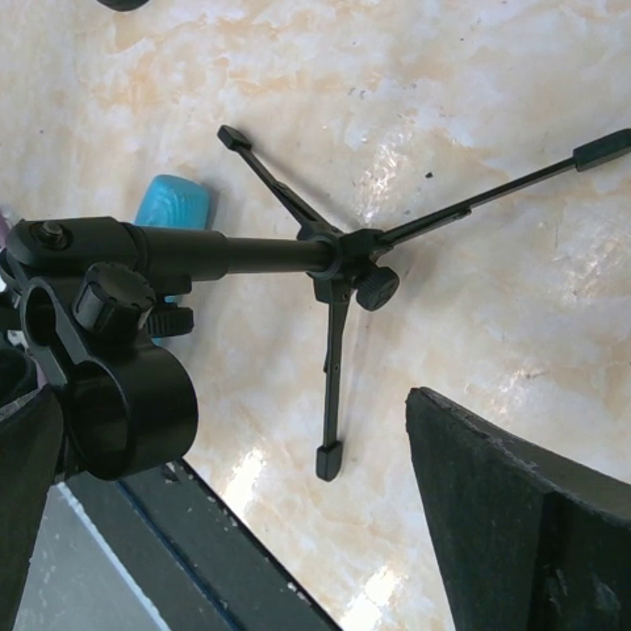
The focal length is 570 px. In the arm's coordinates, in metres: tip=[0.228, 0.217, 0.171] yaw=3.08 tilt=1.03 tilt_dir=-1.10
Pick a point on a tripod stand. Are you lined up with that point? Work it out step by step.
Tripod stand: at (95, 270)
Going straight down, the gripper lands at: (233, 398)
Offset right in the picture ≈ -0.015 m
Offset up in the picture ≈ 0.032 m
Picture right, in the arm's axes = (cos(yaw), sin(yaw)) = (cos(3.08), sin(3.08)) = (-0.998, 0.062)
Picture up, in the arm's axes = (-sin(yaw), cos(yaw)) = (-0.062, -0.998)
Move = offset right × picture right + offset up × picture up = -0.015 × (-0.998, 0.062) + 0.032 × (-0.062, -0.998) = (0.013, -0.033) m
New position = tip + move = (0.228, 0.217) + (0.013, -0.033) = (0.241, 0.184) m
Length of the move = √(0.013² + (-0.033)²) = 0.035 m
Lined up (within 0.02 m)? 0.035 ≥ 0.02, so no
